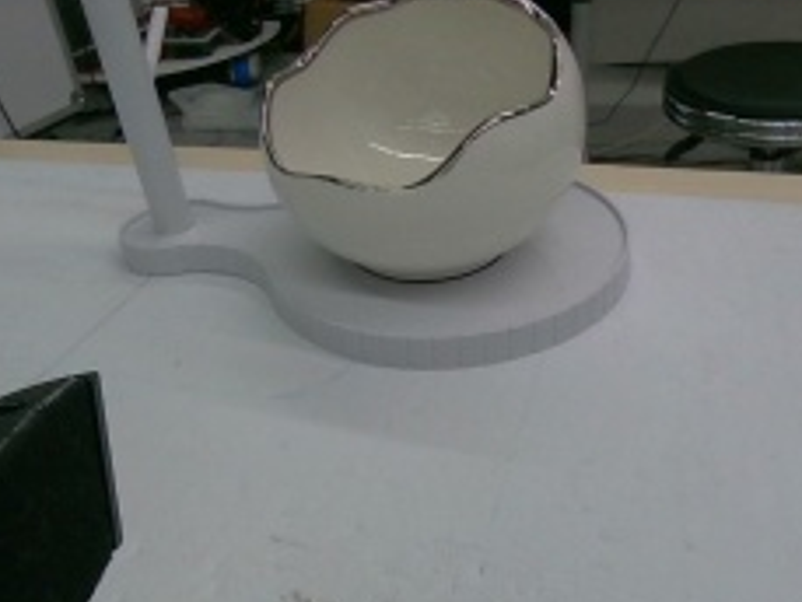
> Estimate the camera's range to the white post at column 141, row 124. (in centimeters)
36.0 centimeters
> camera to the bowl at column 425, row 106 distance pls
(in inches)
14.2 inches
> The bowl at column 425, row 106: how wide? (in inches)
5.0 inches
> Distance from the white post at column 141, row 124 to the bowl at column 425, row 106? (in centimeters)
13.5 centimeters
